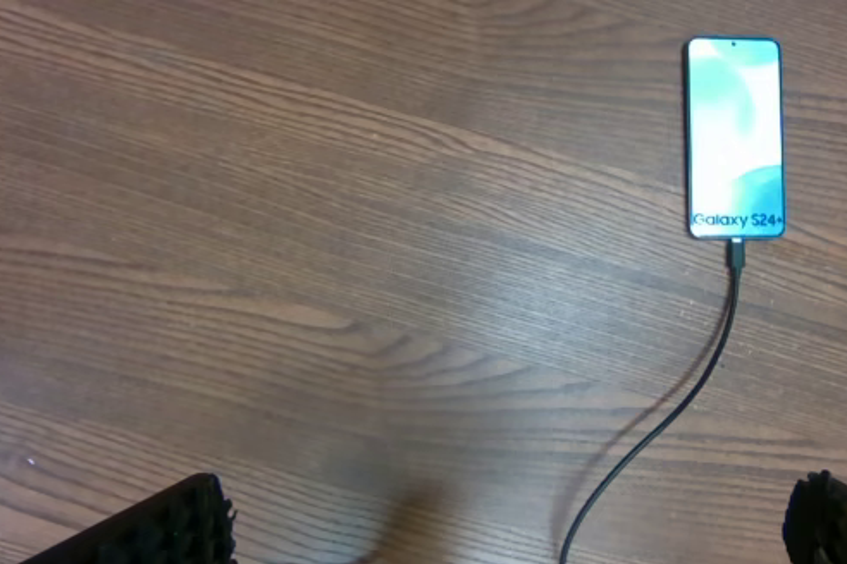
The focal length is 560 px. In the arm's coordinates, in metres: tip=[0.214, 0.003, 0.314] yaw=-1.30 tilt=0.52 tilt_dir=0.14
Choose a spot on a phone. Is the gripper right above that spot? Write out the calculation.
Phone: at (732, 62)
Spot straight below the gripper: (463, 381)
Gap right in the image ~ 0.202 m
Gap up in the image ~ 0.246 m
Image right, in the arm's axes = (cos(yaw), sin(yaw)) = (cos(-1.30), sin(-1.30)) = (0.267, -0.964)
Image up, in the arm's axes = (-sin(yaw), cos(yaw)) = (0.964, 0.267)
Move = gap right * image right + gap up * image up = 0.202 * (0.267, -0.964) + 0.246 * (0.964, 0.267) = (0.291, -0.129) m
Goal = tip + move = (0.214, 0.003) + (0.291, -0.129) = (0.505, -0.126) m
Distance to move = sqrt(0.291**2 + (-0.129)**2) = 0.318 m
Lined up (within 0.02 m)? 0.318 >= 0.02, so no
